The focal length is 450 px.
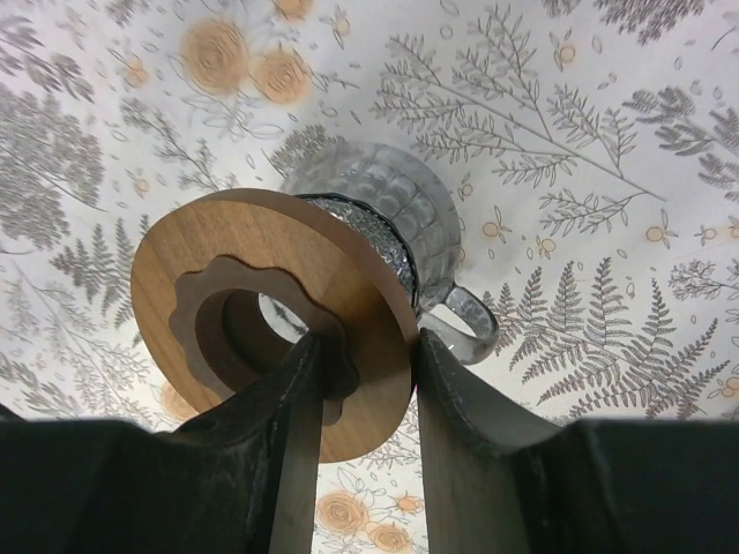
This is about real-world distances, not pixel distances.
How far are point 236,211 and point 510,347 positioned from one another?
0.211 meters

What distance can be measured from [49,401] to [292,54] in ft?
1.087

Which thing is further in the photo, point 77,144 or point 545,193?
point 77,144

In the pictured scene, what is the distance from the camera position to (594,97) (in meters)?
0.231

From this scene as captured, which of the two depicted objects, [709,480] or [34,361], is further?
[34,361]

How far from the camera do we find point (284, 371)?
0.106 m

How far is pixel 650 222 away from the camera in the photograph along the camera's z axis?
0.245 metres

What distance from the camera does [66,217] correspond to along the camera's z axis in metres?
0.306

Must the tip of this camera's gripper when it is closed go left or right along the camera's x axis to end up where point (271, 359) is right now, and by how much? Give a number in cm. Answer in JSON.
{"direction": "left", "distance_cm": 3.6}

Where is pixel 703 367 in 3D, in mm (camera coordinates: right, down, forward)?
(196, 51, 265)

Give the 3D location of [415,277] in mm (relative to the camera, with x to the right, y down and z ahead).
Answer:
(16, -2, 179)

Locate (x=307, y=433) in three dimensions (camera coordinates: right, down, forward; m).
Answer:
(-0.010, 0.022, 0.066)

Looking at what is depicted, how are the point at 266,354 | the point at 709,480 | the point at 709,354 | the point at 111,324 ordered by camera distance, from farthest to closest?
the point at 111,324, the point at 709,354, the point at 266,354, the point at 709,480

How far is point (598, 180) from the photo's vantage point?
0.798 feet

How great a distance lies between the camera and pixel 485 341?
8.18 inches

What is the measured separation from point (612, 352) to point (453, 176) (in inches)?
5.67

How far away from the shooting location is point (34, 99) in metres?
0.283

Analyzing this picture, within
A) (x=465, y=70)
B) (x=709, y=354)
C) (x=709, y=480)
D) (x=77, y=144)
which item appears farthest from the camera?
(x=77, y=144)

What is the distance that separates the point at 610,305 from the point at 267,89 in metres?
0.235

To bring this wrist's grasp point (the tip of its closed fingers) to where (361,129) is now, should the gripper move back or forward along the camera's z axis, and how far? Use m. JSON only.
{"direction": "forward", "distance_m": 0.107}

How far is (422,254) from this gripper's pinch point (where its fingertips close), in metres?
0.058

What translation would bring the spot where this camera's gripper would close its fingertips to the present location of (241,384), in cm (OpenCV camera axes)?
(-4.5, 1.7, 1.0)

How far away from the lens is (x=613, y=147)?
0.237 m

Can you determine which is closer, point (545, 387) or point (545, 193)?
point (545, 193)

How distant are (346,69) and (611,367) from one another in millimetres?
234

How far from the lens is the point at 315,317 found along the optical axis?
0.128m

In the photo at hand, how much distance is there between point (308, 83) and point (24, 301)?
0.886ft
